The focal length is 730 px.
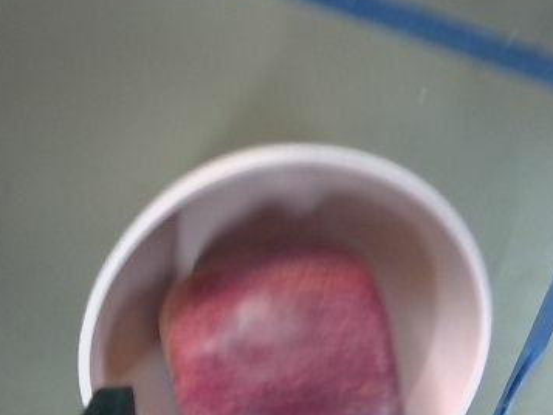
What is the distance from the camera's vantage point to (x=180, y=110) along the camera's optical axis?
23.4cm

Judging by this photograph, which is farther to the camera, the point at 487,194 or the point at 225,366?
the point at 487,194

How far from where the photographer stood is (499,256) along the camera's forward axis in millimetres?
270

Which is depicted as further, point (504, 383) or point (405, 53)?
point (504, 383)

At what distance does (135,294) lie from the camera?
0.749ft

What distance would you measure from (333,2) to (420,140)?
0.056m

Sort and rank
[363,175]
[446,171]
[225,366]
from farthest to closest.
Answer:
[446,171] > [363,175] > [225,366]

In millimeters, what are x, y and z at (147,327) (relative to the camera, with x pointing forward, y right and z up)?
(232, -41, -38)

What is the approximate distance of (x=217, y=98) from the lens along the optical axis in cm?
23.5

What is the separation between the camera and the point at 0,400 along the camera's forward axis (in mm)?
254

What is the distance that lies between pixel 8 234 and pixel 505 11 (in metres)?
0.179

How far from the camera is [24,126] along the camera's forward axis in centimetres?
22.8

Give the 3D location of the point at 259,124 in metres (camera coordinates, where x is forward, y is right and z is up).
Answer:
(0.240, -0.006, 0.027)

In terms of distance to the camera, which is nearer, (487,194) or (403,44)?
(403,44)

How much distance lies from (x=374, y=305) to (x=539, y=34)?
116 millimetres

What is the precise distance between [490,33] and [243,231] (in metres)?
0.106

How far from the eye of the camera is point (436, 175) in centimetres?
25.5

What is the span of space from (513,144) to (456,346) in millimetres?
79

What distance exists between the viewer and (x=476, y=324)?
0.217m

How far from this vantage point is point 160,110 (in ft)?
0.765

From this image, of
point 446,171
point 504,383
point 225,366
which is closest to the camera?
point 225,366

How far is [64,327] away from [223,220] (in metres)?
0.068

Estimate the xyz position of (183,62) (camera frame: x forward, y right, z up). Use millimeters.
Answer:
(230, -29, 45)
